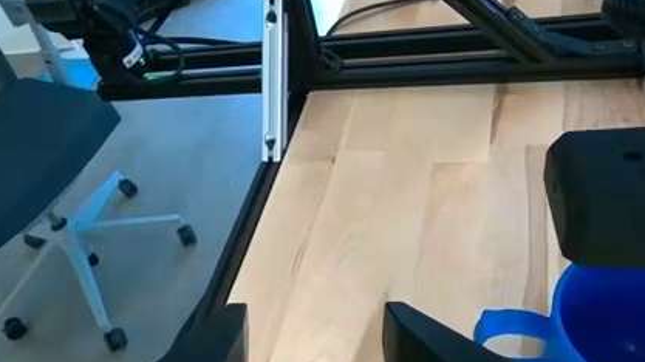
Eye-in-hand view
Q1. How far should I advance the hand so its fingertips are level with the blue mug at pixel (641, 353)? Use cm.
A1. 14.4

Q2. Seen from my wrist camera, is the blue mug at pixel (641, 353) above or below my line, and how far? Use cm. Positive means up.
A2. -10.4

Q3. how much do we shift the wrist sideways to center the fingers on the blue mug at pixel (641, 353)
Use cm. Count left as positive.
A3. -19.7

